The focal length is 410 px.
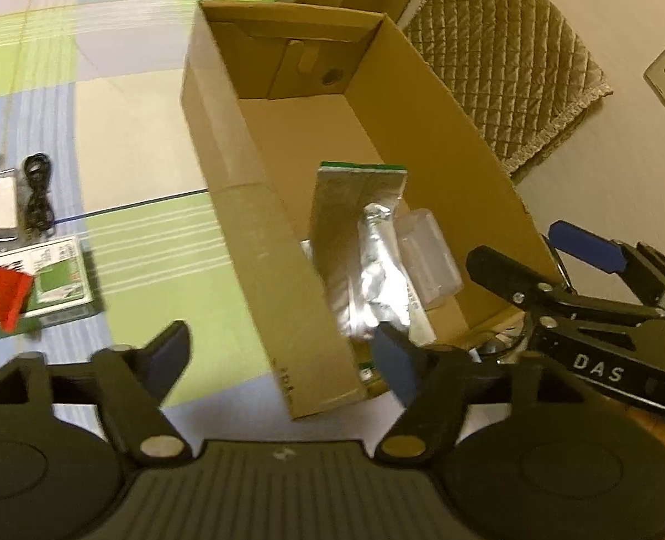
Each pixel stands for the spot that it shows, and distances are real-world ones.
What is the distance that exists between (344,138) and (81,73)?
314 mm

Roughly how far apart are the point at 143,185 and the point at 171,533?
1.135 feet

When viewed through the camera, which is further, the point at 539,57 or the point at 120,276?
the point at 539,57

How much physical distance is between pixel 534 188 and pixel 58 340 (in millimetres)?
833

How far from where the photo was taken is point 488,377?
3.50 inches

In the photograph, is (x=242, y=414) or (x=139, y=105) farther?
(x=139, y=105)

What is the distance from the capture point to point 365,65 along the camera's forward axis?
433 millimetres

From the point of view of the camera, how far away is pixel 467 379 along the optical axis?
8.9cm

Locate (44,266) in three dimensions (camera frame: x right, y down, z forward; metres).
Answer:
(-0.205, 0.002, 0.243)

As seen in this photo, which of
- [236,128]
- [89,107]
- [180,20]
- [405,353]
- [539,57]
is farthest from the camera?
[539,57]

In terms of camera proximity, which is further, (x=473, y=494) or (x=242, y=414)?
(x=242, y=414)

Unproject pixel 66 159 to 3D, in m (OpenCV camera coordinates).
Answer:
(-0.244, -0.098, 0.311)

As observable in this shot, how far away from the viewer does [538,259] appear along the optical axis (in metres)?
0.315

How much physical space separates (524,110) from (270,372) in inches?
25.04

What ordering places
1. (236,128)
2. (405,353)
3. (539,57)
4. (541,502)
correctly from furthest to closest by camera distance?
(539,57), (236,128), (405,353), (541,502)

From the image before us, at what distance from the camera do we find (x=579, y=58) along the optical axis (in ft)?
1.771

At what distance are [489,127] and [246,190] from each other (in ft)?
2.014

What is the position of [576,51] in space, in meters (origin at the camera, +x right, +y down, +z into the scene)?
(0.431, -0.356, 0.540)

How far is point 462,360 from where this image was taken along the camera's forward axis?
97 millimetres

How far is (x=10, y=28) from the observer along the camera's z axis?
0.331 m

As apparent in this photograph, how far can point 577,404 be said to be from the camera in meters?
0.070

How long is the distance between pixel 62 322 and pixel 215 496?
27.6 cm

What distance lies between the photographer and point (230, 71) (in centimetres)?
37.2
